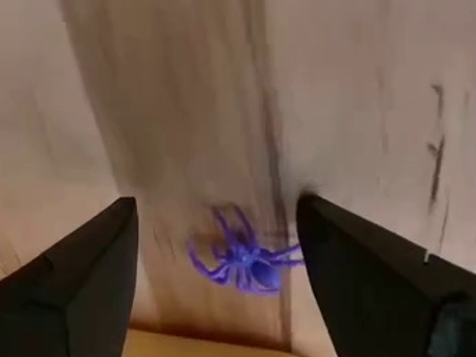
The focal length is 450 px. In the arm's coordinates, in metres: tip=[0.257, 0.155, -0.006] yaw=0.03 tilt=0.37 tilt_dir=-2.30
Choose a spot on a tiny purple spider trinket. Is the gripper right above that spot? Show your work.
Tiny purple spider trinket: at (244, 262)
Spot straight below the gripper: (229, 205)
Error right in the image: about 0.005 m
Error up in the image: about -0.020 m
Image right, in the arm's axes = (cos(yaw), sin(yaw)) = (cos(0.03), sin(0.03)) = (1.000, 0.030)
Image up, in the arm's axes = (-sin(yaw), cos(yaw)) = (-0.030, 1.000)
Move = error right * image right + error up * image up = 0.005 * (1.000, 0.030) + (-0.020) * (-0.030, 1.000) = (0.006, -0.020) m
New position = tip + move = (0.257, 0.155) + (0.006, -0.020) = (0.263, 0.135) m
Distance to move = sqrt(0.006^2 + (-0.020)^2) = 0.021 m
Lined up (within 0.02 m)? 0.021 >= 0.02, so no
